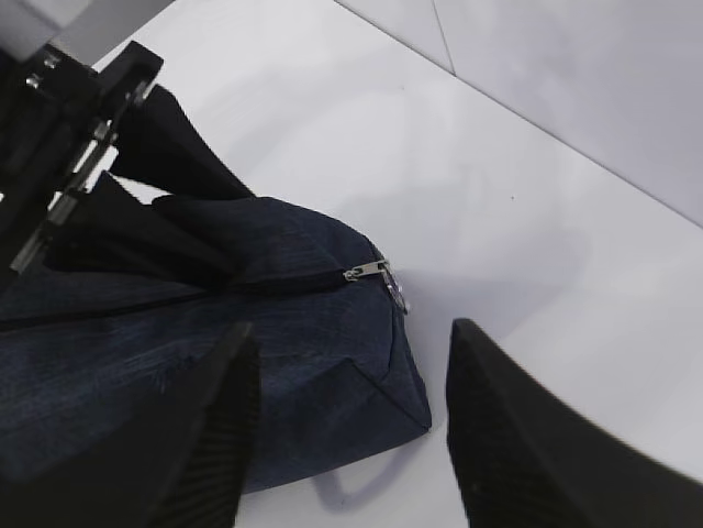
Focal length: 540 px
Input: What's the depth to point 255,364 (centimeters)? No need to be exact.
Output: Roughly 11 cm.
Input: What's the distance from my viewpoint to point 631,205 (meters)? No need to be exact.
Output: Roughly 0.36 m.
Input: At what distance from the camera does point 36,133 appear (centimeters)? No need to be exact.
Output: Roughly 18 cm.
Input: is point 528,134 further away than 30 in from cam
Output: No.
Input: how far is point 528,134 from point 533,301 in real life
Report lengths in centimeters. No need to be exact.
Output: Roughly 14 cm.
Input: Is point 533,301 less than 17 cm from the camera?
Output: No.
